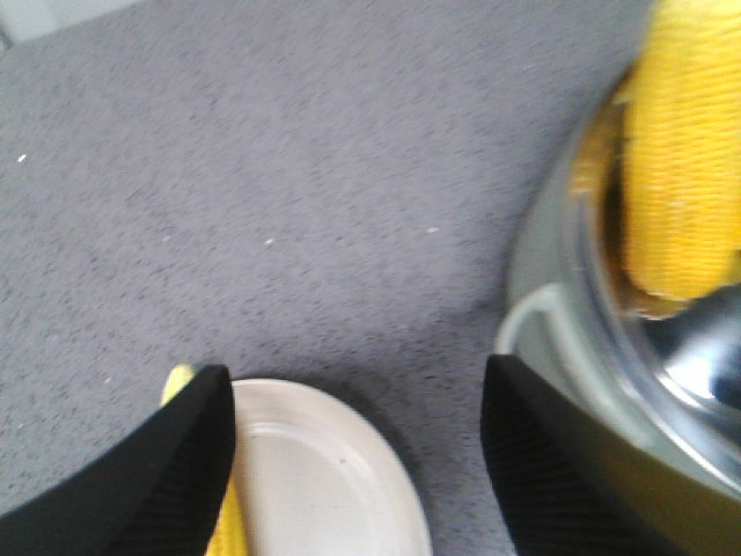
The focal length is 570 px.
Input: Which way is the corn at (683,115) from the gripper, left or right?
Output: Right
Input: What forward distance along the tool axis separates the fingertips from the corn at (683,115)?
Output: 117mm
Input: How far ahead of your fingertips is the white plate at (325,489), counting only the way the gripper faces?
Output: 149mm
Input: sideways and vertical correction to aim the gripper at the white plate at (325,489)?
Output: Left 16mm, then down 169mm
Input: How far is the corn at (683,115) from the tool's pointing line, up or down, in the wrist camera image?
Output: Up 41mm
